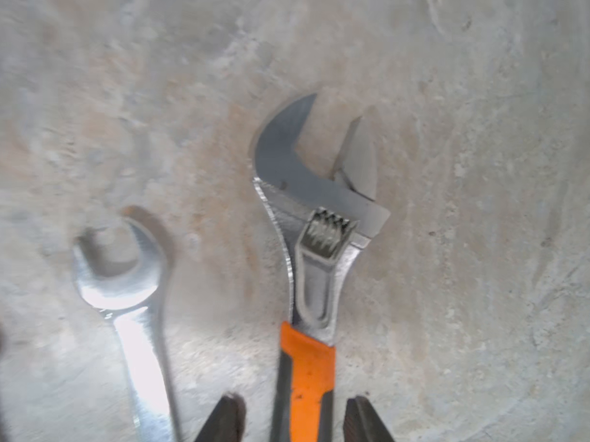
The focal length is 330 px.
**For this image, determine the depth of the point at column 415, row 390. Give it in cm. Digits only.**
15.2

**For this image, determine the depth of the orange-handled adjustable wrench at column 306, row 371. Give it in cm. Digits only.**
13.5

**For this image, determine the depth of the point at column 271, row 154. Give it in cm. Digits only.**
12.7

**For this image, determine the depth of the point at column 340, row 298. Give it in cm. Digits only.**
14.0

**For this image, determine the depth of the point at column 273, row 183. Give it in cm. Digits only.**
12.8

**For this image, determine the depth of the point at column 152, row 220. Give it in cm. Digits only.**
12.5

